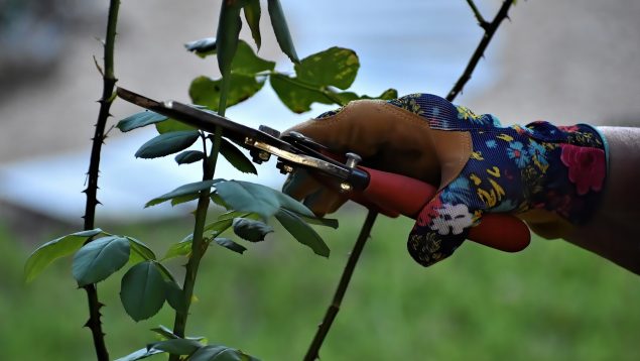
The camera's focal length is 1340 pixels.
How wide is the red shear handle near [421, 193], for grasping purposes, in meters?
0.018 m
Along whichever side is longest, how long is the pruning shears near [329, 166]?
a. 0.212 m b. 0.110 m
a
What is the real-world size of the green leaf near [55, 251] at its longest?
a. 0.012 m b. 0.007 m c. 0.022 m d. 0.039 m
d
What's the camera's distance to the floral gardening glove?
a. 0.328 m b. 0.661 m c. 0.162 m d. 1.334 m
b
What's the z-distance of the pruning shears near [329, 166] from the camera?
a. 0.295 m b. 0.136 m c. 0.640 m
c
